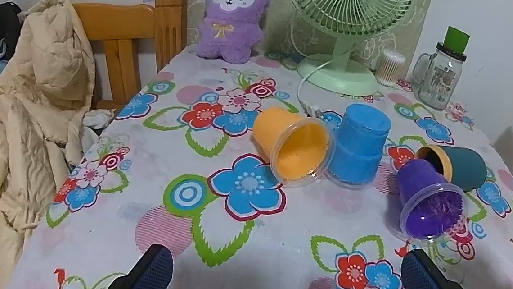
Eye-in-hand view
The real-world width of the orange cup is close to 71 millimetres.
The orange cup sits 332 millimetres from the camera.
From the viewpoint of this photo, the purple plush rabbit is 475 millimetres away.
